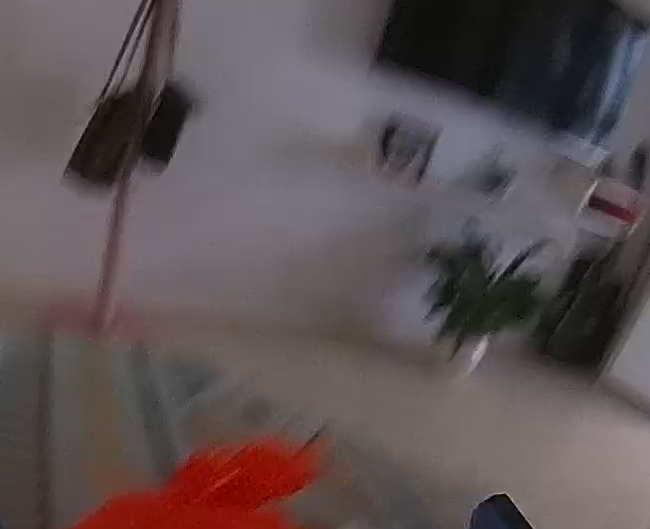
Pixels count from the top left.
* **estimated 3D distance, the surface at 283,64 to the surface at 360,182:** 1.5 ft
* **distance from the surface at 324,61 to the surface at 581,421:** 5.1 ft
* **range the surface at 206,141 to the surface at 288,457:** 5.1 ft
* **closer one (the surface at 581,421, the surface at 206,141):** the surface at 206,141
